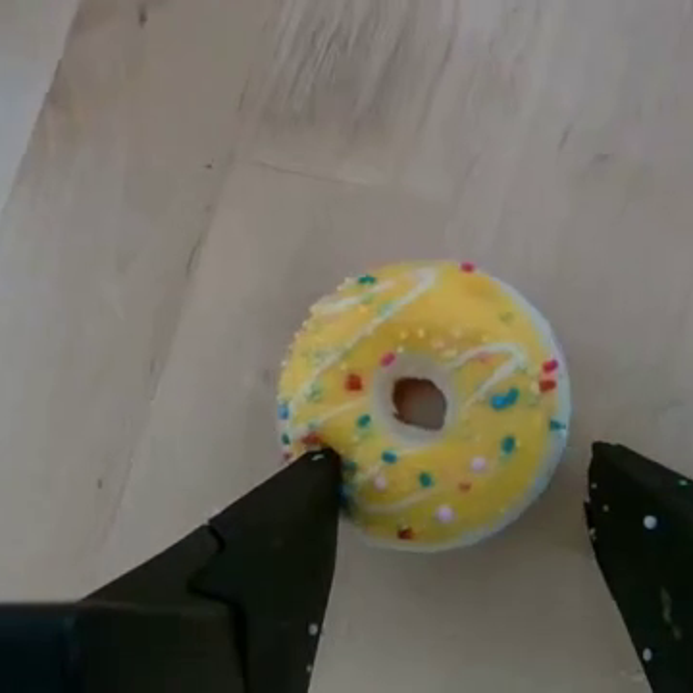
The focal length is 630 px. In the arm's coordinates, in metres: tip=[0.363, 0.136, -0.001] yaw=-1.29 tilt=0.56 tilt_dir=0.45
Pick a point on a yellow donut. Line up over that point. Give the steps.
Yellow donut: at (424, 320)
Where the gripper would land: (459, 462)
Offset right in the image ≈ -0.005 m
Offset up in the image ≈ 0.022 m
Image right, in the arm's axes = (cos(yaw), sin(yaw)) = (cos(-1.29), sin(-1.29)) = (0.277, -0.961)
Image up, in the arm's axes = (-sin(yaw), cos(yaw)) = (0.961, 0.277)
Move = offset right · image right + offset up · image up = -0.005 · (0.277, -0.961) + 0.022 · (0.961, 0.277) = (0.020, 0.011) m
Goal = tip + move = (0.363, 0.136) + (0.020, 0.011) = (0.383, 0.147) m
Length of the move = √(0.020² + 0.011²) = 0.023 m
Lined up before the move (within 0.02 m)? 0.023 ≥ 0.02, so no
